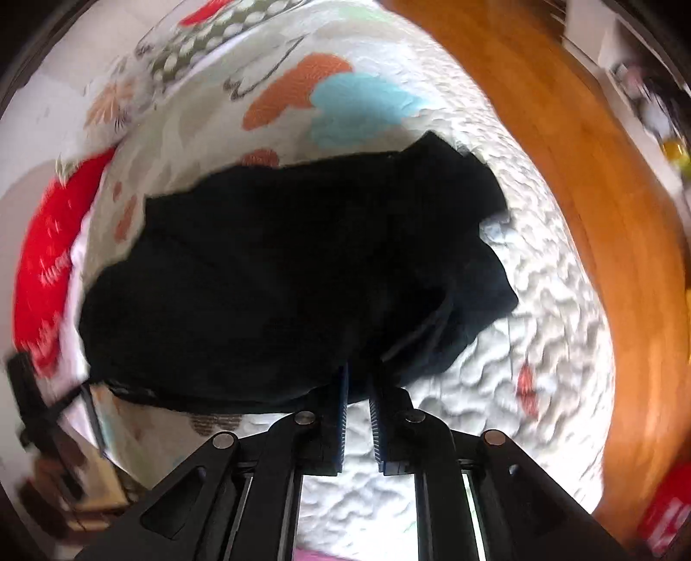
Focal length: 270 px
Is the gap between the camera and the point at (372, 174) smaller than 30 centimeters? yes
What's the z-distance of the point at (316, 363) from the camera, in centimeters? 14.2 centimeters
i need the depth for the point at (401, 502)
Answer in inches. 5.0 inches
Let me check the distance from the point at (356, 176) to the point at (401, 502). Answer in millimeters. 201 millimeters
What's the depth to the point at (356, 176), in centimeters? 14.5 centimeters
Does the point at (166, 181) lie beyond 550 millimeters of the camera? no
